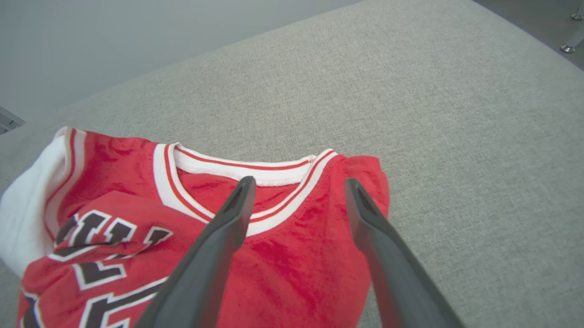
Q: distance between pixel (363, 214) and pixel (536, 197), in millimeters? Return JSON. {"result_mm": 143}
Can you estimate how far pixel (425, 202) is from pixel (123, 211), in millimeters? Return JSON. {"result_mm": 188}
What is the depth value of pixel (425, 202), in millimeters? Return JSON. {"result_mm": 153}
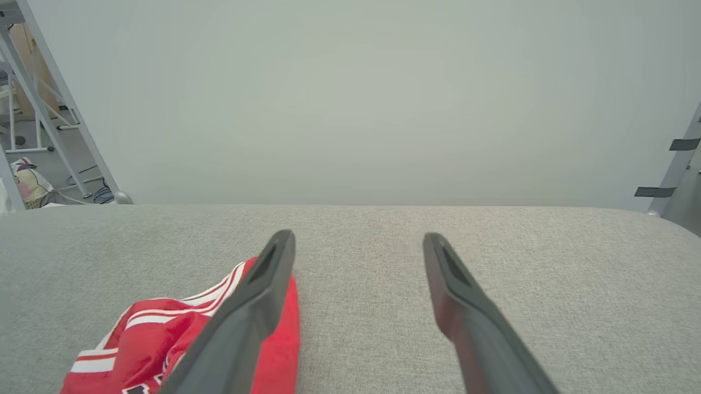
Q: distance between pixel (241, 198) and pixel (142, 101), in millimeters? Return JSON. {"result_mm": 281}
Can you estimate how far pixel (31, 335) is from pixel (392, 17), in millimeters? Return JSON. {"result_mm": 592}
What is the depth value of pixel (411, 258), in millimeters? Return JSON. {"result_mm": 345}
